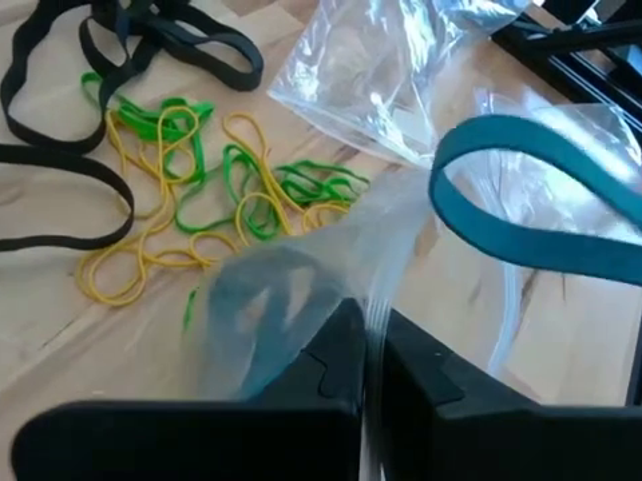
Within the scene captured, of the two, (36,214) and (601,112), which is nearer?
(36,214)

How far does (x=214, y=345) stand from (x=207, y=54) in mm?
232

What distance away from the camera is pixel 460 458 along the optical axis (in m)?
0.048

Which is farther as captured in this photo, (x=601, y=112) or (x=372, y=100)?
(x=601, y=112)

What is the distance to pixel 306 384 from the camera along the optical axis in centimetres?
6.3

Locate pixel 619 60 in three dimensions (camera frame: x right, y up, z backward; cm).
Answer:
(38.0, 22.9, -55.6)

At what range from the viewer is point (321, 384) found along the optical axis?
6.3 centimetres

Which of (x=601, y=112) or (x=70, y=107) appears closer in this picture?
(x=70, y=107)

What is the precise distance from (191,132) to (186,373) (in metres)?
0.164

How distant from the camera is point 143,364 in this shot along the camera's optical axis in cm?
22.5

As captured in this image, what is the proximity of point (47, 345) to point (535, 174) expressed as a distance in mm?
422

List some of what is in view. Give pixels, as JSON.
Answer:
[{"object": "clear plastic bag", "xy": [281, 286]}]

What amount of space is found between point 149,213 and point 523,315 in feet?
0.925

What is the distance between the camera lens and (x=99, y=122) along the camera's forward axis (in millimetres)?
287

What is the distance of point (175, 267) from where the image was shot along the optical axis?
257 millimetres

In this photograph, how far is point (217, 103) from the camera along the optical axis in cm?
33.3

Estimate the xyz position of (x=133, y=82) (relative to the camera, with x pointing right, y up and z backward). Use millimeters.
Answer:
(-139, 117, -315)

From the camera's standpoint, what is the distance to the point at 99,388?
8.35 inches
